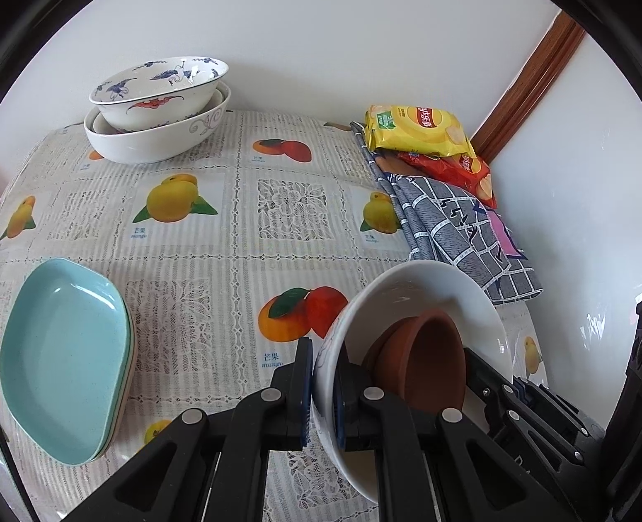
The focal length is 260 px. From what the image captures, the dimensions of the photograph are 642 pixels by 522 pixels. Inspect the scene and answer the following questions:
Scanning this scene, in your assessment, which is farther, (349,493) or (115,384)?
(349,493)

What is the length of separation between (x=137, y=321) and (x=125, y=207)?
124 millimetres

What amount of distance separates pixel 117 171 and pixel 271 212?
0.206 m

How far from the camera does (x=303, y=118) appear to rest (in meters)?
0.400

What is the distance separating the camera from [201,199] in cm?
23.4

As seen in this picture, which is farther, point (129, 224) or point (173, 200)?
point (173, 200)

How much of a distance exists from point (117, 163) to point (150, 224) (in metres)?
0.131

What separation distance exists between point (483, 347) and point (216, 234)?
23.4 cm

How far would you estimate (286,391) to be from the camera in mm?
78

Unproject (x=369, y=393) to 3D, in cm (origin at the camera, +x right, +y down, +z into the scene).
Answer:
(1.6, 4.3, 7.5)

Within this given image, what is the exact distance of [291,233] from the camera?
25.3cm

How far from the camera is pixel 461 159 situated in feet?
1.304

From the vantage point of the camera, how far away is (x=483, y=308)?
0.126m

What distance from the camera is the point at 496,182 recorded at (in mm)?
515

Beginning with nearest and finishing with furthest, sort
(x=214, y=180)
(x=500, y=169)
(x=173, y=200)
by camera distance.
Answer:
(x=173, y=200) < (x=214, y=180) < (x=500, y=169)

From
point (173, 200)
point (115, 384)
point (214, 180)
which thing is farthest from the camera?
point (214, 180)

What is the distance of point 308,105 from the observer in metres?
0.398

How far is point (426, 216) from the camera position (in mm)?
274

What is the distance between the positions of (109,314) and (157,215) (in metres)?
0.110

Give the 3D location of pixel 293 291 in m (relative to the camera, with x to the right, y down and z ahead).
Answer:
(-0.024, 0.026, 0.220)

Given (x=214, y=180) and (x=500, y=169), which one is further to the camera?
(x=500, y=169)

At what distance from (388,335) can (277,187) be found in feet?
0.724

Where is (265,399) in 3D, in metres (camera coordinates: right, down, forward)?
(-0.018, 0.044, 0.072)
